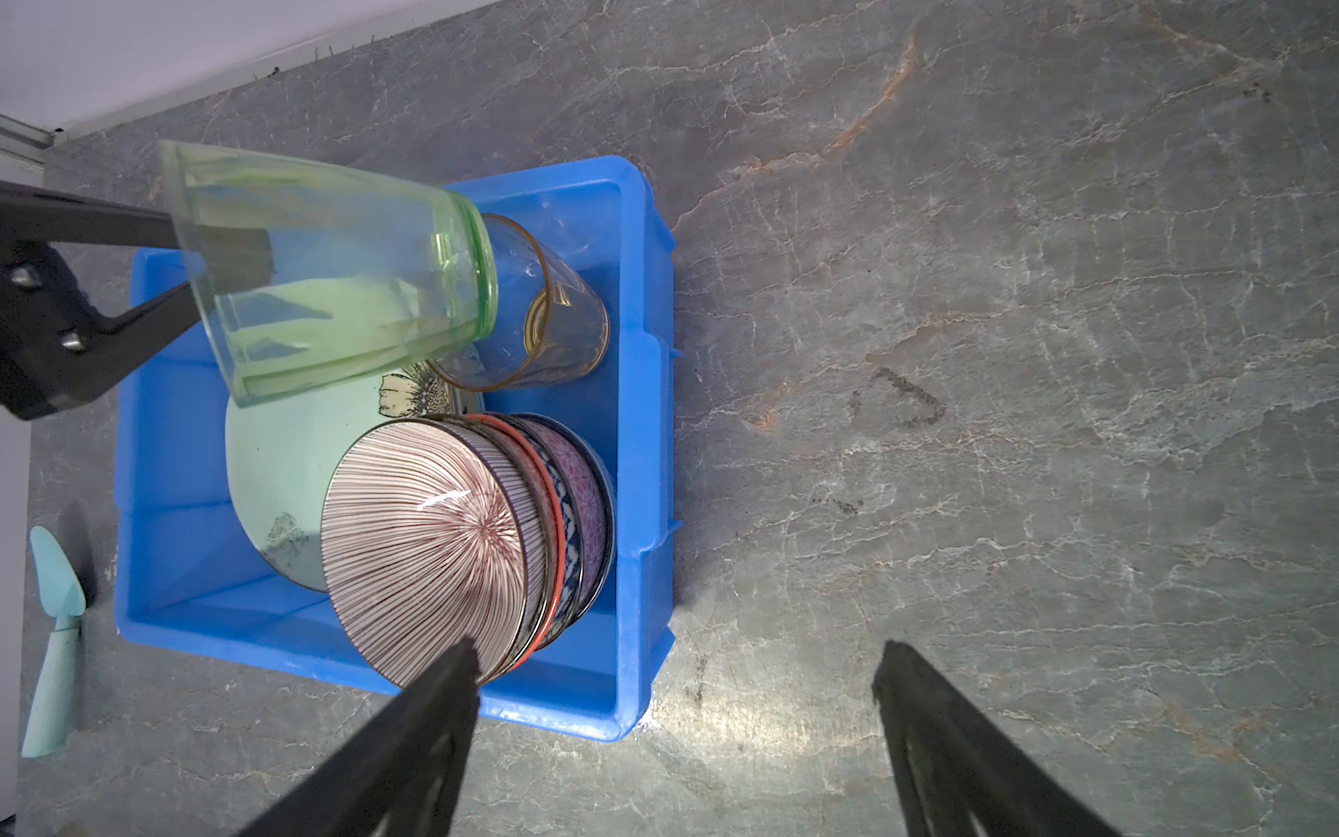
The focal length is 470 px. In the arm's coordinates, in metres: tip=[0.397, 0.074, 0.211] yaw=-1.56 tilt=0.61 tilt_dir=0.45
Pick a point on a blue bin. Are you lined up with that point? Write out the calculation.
Blue bin: pixel (642, 464)
Going straight down, the gripper lands at: (766, 517)
Gap right in the image ~ -0.043 m
Gap up in the image ~ 0.033 m
Image right, in the arm's axes = (cos(yaw), sin(yaw)) = (cos(-1.56), sin(-1.56)) = (0.011, -1.000)
Image up, in the arm's axes = (-sin(yaw), cos(yaw)) = (1.000, 0.011)
Move = gap right * image right + gap up * image up = -0.043 * (0.011, -1.000) + 0.033 * (1.000, 0.011) = (0.033, 0.043) m
New position = tip + move = (0.397, 0.074) + (0.033, 0.043) = (0.430, 0.117) m
Length of the move = sqrt(0.033**2 + 0.043**2) = 0.054 m
Lined up (within 0.02 m)? 0.054 >= 0.02, so no
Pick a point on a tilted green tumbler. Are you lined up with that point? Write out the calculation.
Tilted green tumbler: pixel (333, 276)
Going straight down, the gripper lands at: (766, 517)
Gap right in the image ~ -0.109 m
Gap up in the image ~ 0.090 m
Image right, in the arm's axes = (cos(yaw), sin(yaw)) = (cos(-1.56), sin(-1.56)) = (0.011, -1.000)
Image up, in the arm's axes = (-sin(yaw), cos(yaw)) = (1.000, 0.011)
Move = gap right * image right + gap up * image up = -0.109 * (0.011, -1.000) + 0.090 * (1.000, 0.011) = (0.089, 0.110) m
New position = tip + move = (0.397, 0.074) + (0.089, 0.110) = (0.486, 0.184) m
Length of the move = sqrt(0.089**2 + 0.110**2) = 0.141 m
Lined up (within 0.02 m)? 0.141 >= 0.02, so no
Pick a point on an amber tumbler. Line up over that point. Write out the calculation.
Amber tumbler: pixel (562, 311)
Going straight down, the gripper lands at: (766, 517)
Gap right in the image ~ -0.091 m
Gap up in the image ~ 0.105 m
Image right, in the arm's axes = (cos(yaw), sin(yaw)) = (cos(-1.56), sin(-1.56)) = (0.011, -1.000)
Image up, in the arm's axes = (-sin(yaw), cos(yaw)) = (1.000, 0.011)
Move = gap right * image right + gap up * image up = -0.091 * (0.011, -1.000) + 0.105 * (1.000, 0.011) = (0.104, 0.092) m
New position = tip + move = (0.397, 0.074) + (0.104, 0.092) = (0.501, 0.166) m
Length of the move = sqrt(0.104**2 + 0.092**2) = 0.139 m
Lined up before the move (within 0.02 m)? 0.139 >= 0.02, so no
